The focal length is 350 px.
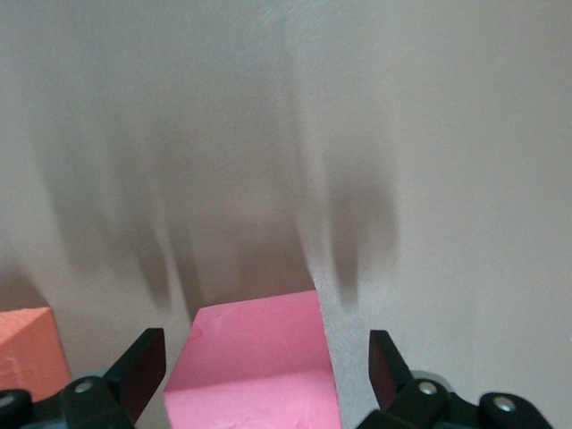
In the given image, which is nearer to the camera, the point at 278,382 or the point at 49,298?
the point at 278,382

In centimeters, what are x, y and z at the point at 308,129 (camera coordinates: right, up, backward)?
(0.9, 3.9, -15.2)

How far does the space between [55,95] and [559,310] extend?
26.0 centimetres

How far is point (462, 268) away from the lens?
0.557ft

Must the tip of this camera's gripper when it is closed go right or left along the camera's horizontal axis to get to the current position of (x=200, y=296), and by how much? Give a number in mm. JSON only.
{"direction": "left", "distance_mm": 33}

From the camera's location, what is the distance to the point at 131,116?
0.488 ft

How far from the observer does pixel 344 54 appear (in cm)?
14.5

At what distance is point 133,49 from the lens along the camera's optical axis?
0.143 metres

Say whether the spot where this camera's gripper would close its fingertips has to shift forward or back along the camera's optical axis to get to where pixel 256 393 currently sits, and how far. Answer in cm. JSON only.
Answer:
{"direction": "back", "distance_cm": 5.2}

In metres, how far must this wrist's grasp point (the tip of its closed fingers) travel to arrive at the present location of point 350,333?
0.044

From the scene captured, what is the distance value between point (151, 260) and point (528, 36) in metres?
0.194

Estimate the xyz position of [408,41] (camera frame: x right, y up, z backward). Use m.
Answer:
(0.051, 0.075, -0.145)

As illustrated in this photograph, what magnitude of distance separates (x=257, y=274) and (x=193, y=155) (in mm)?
63

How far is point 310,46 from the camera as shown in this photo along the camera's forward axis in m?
0.144

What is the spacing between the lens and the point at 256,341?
0.434ft

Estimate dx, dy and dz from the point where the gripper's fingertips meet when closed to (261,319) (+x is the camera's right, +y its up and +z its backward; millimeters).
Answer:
(-1, 19, 16)

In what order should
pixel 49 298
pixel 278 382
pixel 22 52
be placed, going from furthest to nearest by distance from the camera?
pixel 49 298 > pixel 22 52 > pixel 278 382

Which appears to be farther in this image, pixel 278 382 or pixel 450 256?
pixel 450 256

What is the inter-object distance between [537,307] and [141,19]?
0.229 metres

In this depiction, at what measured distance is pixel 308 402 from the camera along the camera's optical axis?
11.4 cm

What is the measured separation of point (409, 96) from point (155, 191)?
121mm

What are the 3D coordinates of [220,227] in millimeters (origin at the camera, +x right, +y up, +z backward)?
(-32, -4, -161)

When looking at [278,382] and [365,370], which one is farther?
[365,370]

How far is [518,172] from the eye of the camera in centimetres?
15.9

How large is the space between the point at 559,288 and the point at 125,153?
8.64 inches

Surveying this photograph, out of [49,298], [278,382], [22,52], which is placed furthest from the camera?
[49,298]

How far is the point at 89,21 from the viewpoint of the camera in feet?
0.458
